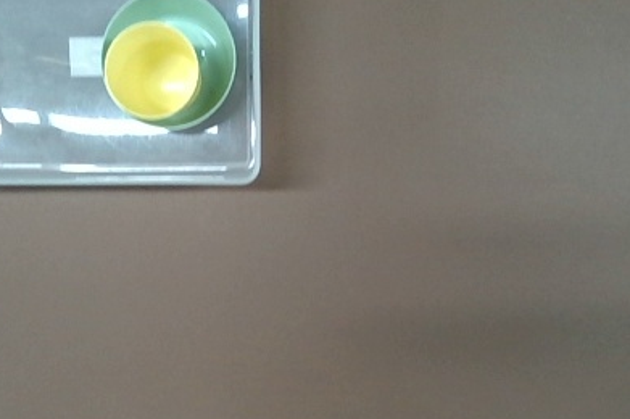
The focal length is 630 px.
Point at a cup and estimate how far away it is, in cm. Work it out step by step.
Pixel: (169, 47)
Edges: (102, 59), (236, 59)
Span in pixels = 236 - 102 = 134 px
True span ≈ 11.6 cm
Distance from the camera = focal length * true span / span in pixels = 630 * 11.6 / 134 = 54.5 cm
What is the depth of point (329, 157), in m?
0.593
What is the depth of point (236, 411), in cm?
63.3
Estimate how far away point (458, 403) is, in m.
0.621
